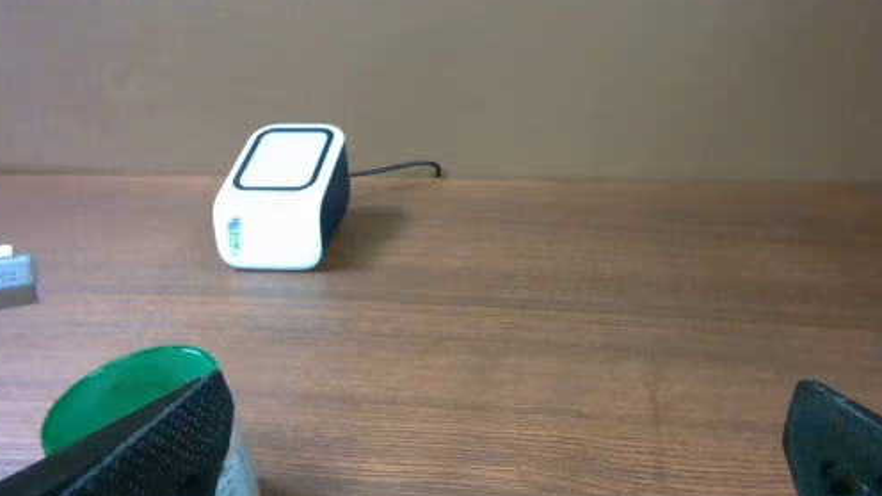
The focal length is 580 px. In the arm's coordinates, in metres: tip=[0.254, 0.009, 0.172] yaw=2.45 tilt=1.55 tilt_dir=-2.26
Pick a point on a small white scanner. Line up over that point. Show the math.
Small white scanner: at (283, 196)
Where the gripper would land: below the picture
Error right in the picture ~ -0.186 m
Error up in the picture ~ 0.347 m
Picture right, in the arm's axes = (cos(yaw), sin(yaw)) = (cos(2.45), sin(2.45)) = (-0.770, 0.638)
Picture up, in the arm's axes = (-sin(yaw), cos(yaw)) = (-0.638, -0.770)
Move = error right * picture right + error up * picture up = -0.186 * (-0.770, 0.638) + 0.347 * (-0.638, -0.770) = (-0.078, -0.386) m
New position = tip + move = (0.254, 0.009) + (-0.078, -0.386) = (0.176, -0.377) m
Length of the move = sqrt((-0.078)**2 + (-0.386)**2) = 0.394 m
Lined up to begin with (within 0.02 m)? 0.394 >= 0.02, so no
